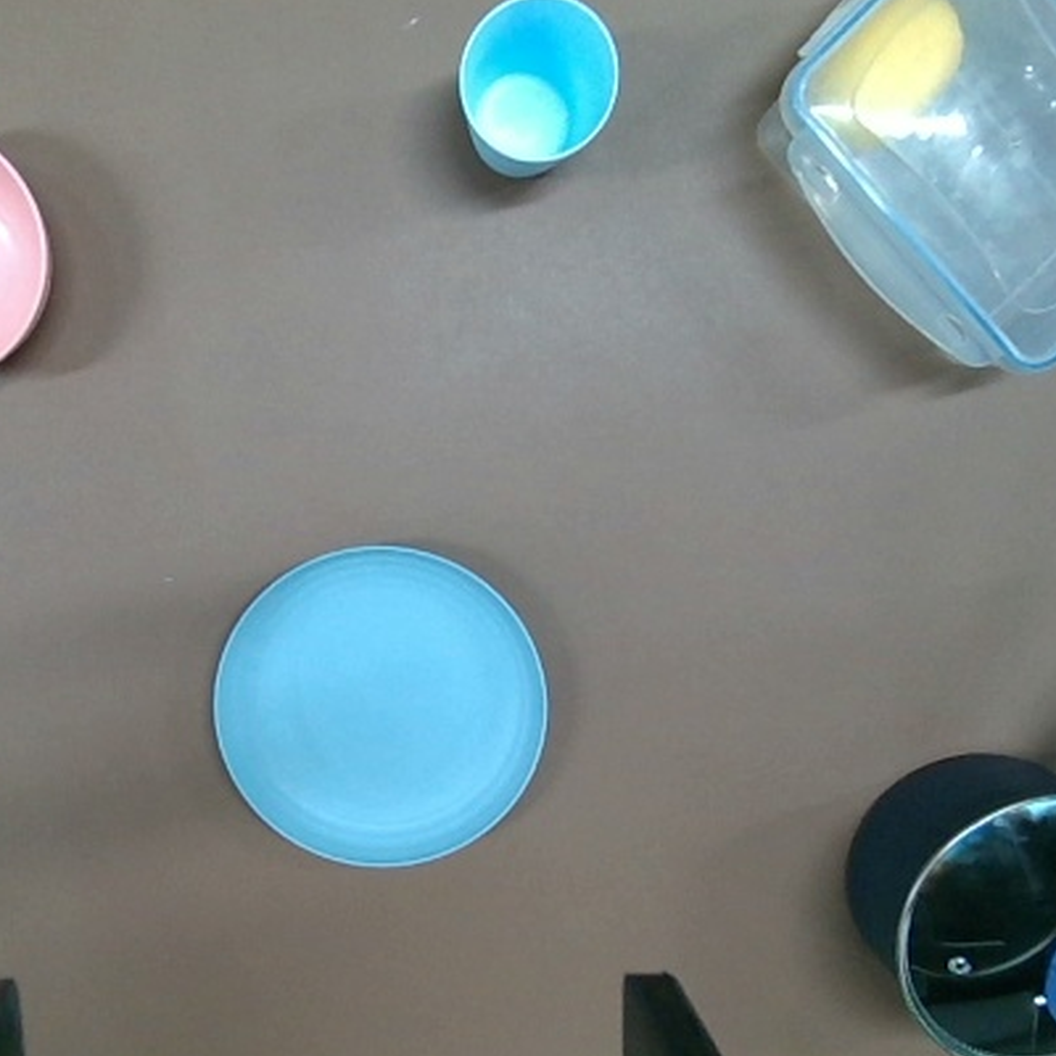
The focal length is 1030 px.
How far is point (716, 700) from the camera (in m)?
0.629
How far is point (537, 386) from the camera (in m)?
0.597
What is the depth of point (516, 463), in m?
0.606
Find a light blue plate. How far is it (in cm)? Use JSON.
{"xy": [378, 703], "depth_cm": 63.3}
